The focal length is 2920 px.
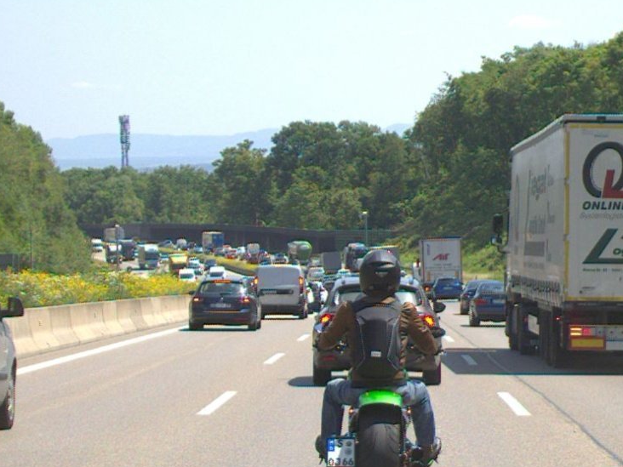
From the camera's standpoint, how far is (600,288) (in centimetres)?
4397

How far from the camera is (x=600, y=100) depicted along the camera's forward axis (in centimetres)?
4410

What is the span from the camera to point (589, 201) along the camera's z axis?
4373 cm

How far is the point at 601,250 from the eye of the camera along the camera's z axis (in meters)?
43.8

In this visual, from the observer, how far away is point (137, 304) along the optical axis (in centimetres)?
6973

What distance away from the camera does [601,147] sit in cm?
4381

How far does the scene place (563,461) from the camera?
78.4 feet

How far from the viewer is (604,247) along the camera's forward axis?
44164 mm

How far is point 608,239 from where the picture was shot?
44143 millimetres
